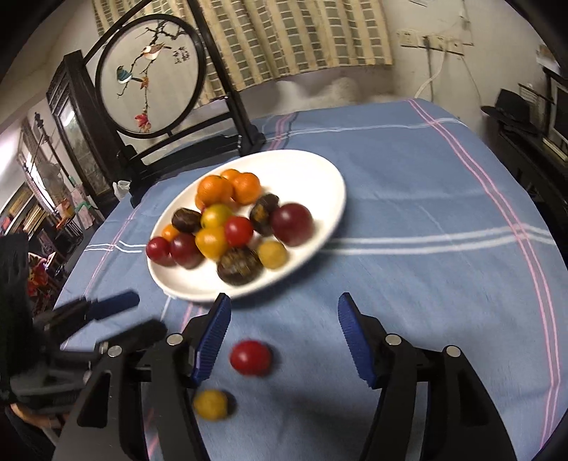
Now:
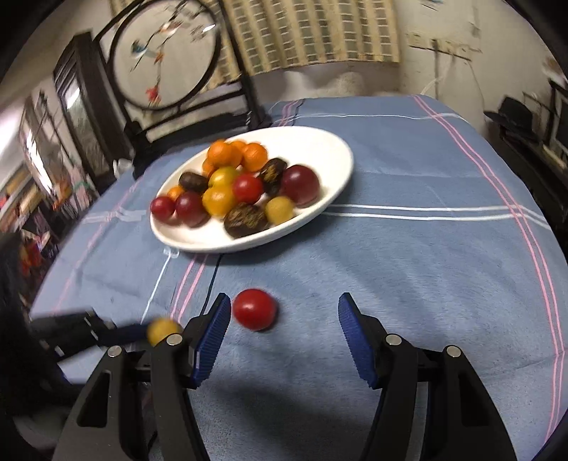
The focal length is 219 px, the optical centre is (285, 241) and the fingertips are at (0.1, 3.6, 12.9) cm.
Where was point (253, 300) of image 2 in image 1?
[249, 350]
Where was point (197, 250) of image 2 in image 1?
[193, 299]
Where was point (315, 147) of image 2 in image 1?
[307, 174]
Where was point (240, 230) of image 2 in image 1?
[234, 278]
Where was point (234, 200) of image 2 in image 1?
[226, 244]
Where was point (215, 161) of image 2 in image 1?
[206, 198]
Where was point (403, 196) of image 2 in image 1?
[400, 225]
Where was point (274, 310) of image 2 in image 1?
[269, 360]
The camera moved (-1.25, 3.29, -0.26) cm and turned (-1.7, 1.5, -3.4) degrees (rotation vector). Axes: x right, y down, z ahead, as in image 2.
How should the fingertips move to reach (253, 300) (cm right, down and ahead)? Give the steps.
Match in image 1: (249, 350)
Lens distortion: too large to triangulate
Depth by eye: about 14.1 cm
Right of the camera: about -2.1 cm
Down from the camera: about 4.0 cm
Offset = (right, down, depth) - fingertips = (-2.1, 4.0, 14.1) - (0.1, 3.6, 12.9) = (-2.2, 0.4, 1.2) cm
Between the fingers? maybe
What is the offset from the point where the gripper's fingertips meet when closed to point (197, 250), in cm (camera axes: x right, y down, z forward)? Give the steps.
Match in image 1: (193, 299)
Lens distortion: too large to triangulate
Depth by eye: about 17.1 cm
Right of the camera: about -7.2 cm
Down from the camera: about 0.8 cm
Offset = (right, down, depth) - fingertips = (-7.2, 0.8, 17.1) - (0.1, 3.6, 12.9) = (-7.3, -2.8, 4.2) cm
Between the fingers? no
